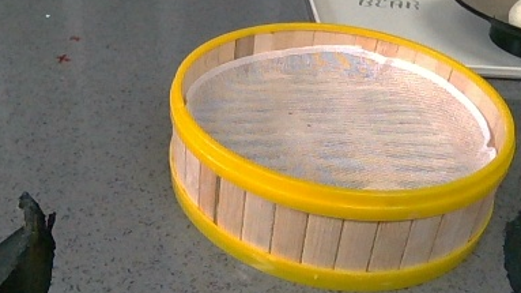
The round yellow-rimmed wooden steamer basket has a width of 18.5 centimeters.
